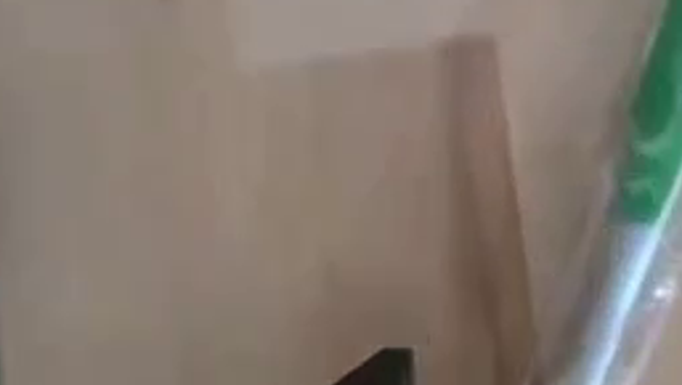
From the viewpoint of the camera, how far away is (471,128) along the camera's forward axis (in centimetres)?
13.9

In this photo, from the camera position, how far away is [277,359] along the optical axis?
0.477ft

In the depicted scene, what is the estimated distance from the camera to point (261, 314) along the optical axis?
146 mm

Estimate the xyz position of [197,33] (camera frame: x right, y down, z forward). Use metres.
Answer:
(-0.023, -0.026, 0.150)

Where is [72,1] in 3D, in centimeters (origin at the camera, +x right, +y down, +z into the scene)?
(-4.4, -3.2, 15.6)

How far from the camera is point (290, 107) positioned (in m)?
0.146

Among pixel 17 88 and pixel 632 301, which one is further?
pixel 17 88

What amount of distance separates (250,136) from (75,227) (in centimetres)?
3.4

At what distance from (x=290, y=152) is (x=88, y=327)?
4.6 centimetres

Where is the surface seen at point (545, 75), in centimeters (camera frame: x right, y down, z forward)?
(3.3, -1.9, 13.6)

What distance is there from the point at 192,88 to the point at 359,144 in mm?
30

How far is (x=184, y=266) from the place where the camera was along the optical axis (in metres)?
0.150

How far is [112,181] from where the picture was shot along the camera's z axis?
0.153m

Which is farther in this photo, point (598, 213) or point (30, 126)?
point (30, 126)

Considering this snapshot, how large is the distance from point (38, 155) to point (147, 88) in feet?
0.073

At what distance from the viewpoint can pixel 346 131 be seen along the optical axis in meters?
0.144

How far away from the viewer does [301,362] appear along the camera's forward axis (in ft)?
0.474

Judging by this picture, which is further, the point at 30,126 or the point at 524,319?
the point at 30,126

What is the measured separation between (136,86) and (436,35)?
2.02 inches

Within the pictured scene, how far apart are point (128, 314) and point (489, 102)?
70 millimetres

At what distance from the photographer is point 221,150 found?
14.9cm
